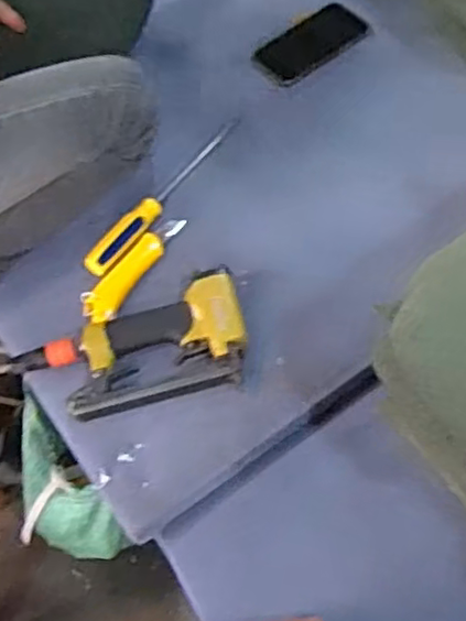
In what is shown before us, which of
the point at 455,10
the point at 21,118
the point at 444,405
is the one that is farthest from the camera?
the point at 455,10

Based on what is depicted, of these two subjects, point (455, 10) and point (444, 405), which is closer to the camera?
point (444, 405)

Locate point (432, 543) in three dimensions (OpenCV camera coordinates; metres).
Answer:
(0.197, 0.230, 0.676)

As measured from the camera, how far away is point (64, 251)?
85.3cm

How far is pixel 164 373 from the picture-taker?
75.4 cm

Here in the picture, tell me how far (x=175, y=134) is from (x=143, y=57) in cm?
13.6

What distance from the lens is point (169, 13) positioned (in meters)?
1.033

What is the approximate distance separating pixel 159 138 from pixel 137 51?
152 millimetres

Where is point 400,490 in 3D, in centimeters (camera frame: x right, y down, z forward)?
(16.9, 18.2, 69.4)

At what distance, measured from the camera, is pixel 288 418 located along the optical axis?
729mm

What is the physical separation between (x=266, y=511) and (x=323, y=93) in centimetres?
56.1

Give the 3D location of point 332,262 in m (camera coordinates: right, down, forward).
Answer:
(0.117, -0.054, 0.823)

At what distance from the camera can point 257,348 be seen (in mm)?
762

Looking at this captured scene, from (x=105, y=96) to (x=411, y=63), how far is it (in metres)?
0.419

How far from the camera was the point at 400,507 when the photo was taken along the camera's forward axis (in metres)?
0.689

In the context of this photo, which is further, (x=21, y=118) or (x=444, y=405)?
(x=21, y=118)

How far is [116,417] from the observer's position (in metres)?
0.748

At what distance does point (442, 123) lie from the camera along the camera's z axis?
2.980ft

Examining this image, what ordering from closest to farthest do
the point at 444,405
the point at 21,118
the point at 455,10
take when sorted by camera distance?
the point at 444,405 < the point at 21,118 < the point at 455,10

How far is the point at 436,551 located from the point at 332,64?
2.145ft

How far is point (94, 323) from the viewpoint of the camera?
2.563 feet

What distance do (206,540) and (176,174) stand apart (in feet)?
1.457
